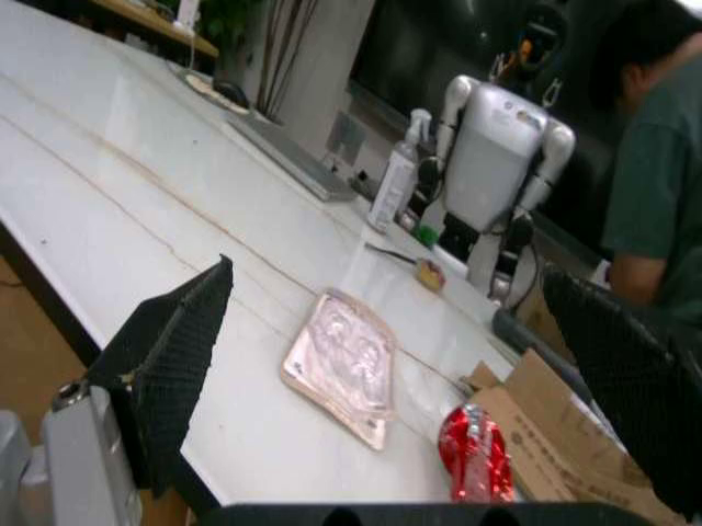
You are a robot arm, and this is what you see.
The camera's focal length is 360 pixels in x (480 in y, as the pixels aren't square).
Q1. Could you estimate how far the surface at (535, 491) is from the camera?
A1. Approximately 36 cm.

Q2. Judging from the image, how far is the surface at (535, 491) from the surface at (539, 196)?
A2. Approximately 73 cm.

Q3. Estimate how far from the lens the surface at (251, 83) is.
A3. Approximately 307 cm.

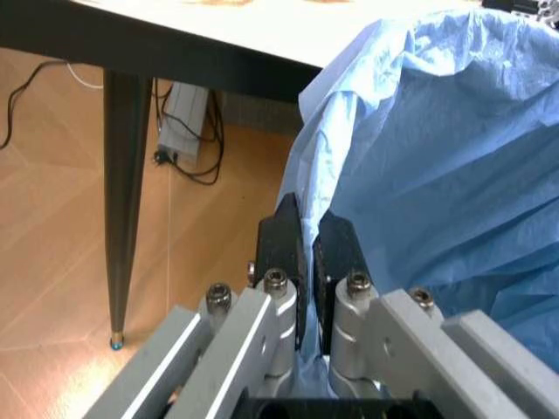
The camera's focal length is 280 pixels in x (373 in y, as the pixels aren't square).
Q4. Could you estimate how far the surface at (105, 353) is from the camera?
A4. Approximately 74 cm.

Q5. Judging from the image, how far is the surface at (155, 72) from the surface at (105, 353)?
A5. Approximately 73 cm.

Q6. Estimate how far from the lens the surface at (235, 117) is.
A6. Approximately 117 cm.

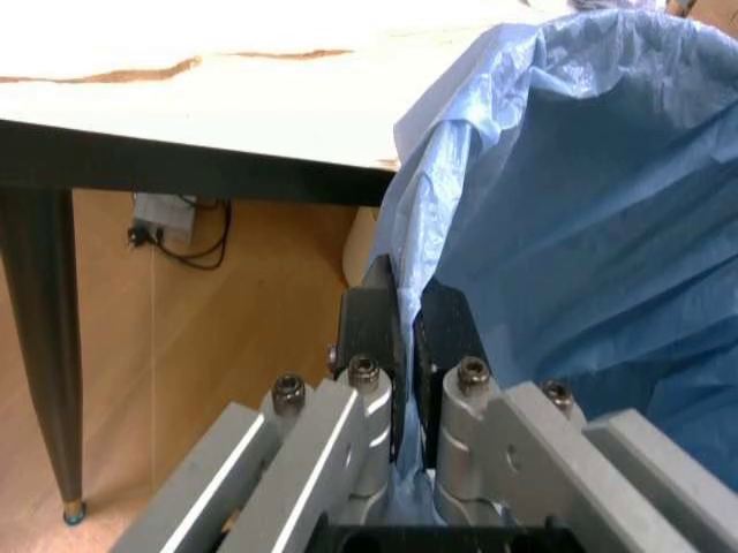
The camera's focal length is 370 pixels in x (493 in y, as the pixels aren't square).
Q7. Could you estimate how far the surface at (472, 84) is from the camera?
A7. Approximately 12 cm.

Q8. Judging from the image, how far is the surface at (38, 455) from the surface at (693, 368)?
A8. Approximately 96 cm.

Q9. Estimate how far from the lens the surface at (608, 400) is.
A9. Approximately 22 cm.

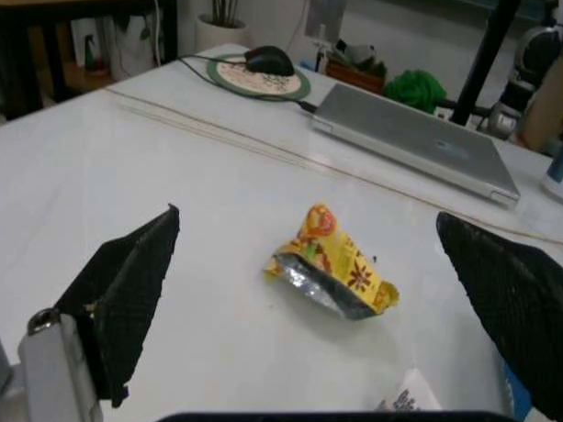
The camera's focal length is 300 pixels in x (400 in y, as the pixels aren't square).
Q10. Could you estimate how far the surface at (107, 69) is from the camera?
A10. Approximately 236 cm.

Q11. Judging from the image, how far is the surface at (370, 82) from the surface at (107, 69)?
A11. Approximately 203 cm.

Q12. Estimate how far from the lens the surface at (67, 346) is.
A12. Approximately 6 cm.

